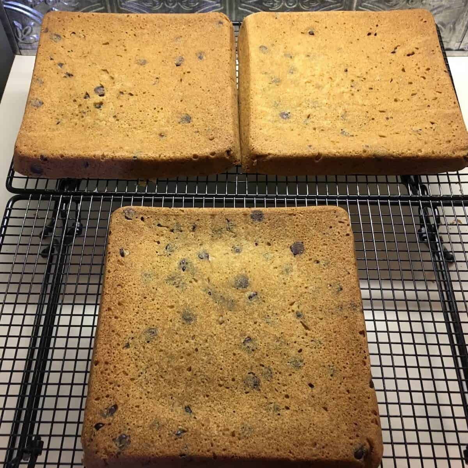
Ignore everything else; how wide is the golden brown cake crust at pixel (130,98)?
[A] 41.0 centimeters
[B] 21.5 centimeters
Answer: [B]
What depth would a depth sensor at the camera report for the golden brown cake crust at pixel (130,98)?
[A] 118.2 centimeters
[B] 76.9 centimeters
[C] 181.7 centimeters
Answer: [B]
